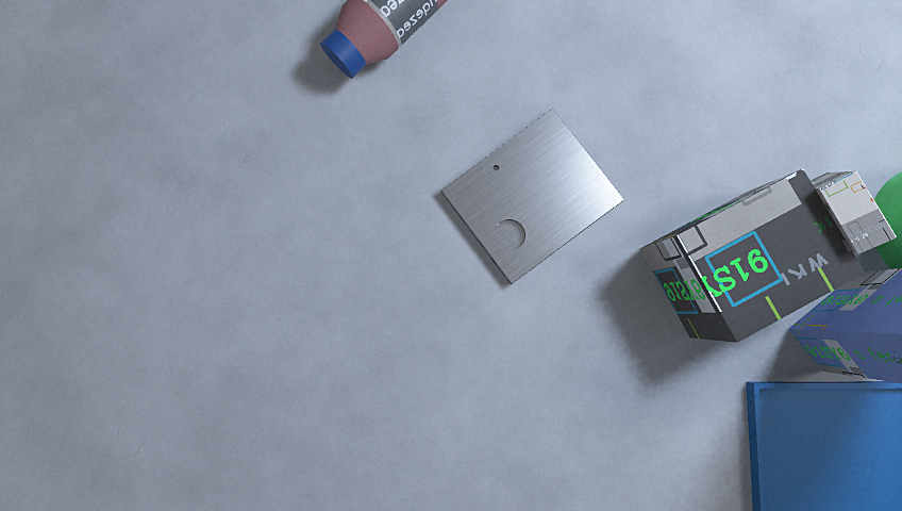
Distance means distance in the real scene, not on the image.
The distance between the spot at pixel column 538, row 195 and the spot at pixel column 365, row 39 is 152 mm.
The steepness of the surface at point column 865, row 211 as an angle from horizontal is 27°.
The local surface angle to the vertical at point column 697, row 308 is 0°.
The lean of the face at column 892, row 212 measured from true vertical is 1°.
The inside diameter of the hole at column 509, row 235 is 22 mm.
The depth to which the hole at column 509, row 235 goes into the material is 5 mm.
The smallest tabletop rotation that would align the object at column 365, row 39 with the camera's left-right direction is 46°.
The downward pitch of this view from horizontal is 84°.
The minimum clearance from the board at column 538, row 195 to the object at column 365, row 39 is 93 mm.
